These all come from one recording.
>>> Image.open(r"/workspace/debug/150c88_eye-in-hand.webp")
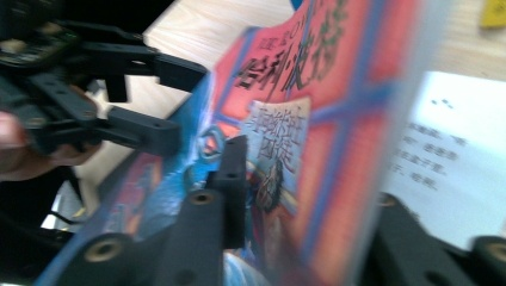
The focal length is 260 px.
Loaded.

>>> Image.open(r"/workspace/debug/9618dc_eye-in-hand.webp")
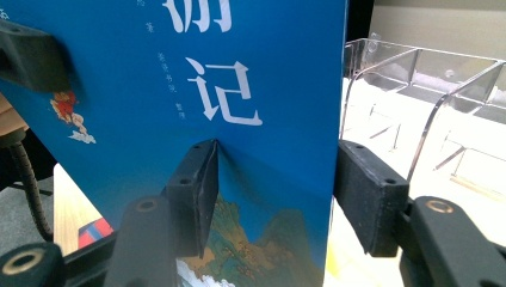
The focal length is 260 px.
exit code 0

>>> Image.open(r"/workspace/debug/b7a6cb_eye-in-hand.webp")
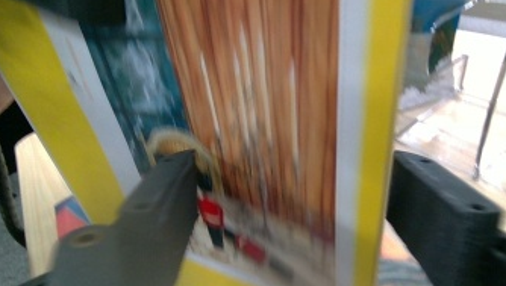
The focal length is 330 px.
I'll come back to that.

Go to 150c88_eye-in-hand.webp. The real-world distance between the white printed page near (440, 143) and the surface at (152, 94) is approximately 29.5 centimeters.
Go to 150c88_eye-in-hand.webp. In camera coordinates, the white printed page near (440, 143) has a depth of 14.2 centimeters.
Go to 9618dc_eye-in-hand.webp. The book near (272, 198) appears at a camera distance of 11.0 centimeters.
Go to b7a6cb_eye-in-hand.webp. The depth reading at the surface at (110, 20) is 8.8 centimeters.
